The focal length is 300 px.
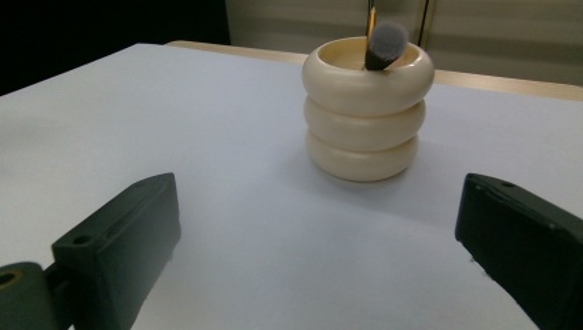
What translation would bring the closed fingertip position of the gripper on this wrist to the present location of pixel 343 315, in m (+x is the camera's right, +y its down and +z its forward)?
(0.022, 0.082, 0.062)

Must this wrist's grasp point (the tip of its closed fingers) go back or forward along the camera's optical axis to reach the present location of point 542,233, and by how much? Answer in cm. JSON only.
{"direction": "back", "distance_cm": 4.6}

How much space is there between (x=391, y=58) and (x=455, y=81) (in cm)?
33.0

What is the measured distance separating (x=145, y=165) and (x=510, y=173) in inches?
13.47

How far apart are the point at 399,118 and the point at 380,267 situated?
0.108 meters

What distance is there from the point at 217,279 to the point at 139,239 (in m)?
0.141

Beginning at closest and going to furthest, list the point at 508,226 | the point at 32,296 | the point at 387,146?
the point at 32,296 < the point at 508,226 < the point at 387,146

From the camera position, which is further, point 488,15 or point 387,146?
point 488,15

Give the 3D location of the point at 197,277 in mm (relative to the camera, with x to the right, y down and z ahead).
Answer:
(-63, 76, 201)

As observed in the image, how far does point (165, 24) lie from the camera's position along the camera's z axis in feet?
3.656

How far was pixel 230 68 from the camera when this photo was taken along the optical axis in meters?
0.497

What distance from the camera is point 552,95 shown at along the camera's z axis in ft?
1.292

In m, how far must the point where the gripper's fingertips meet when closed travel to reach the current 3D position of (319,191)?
0.146

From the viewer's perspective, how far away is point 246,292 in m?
0.190

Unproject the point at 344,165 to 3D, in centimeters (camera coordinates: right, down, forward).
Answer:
(4.5, 0.1, 25.1)

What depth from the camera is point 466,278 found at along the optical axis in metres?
0.186

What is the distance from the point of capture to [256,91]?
1.383 feet

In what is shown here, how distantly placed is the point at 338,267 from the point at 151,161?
0.716ft

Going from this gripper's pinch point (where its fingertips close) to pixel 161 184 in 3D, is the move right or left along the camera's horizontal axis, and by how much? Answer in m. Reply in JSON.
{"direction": "left", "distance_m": 0.044}

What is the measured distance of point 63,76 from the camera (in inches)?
20.65

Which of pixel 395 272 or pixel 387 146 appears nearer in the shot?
pixel 395 272

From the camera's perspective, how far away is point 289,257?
208 mm

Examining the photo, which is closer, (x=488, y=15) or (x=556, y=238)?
(x=556, y=238)

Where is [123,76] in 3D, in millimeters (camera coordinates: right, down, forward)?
(-285, -149, 503)

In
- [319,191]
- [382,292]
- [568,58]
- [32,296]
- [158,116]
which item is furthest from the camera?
[568,58]

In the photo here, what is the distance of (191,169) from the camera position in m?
0.292

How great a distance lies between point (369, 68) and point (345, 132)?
0.050m
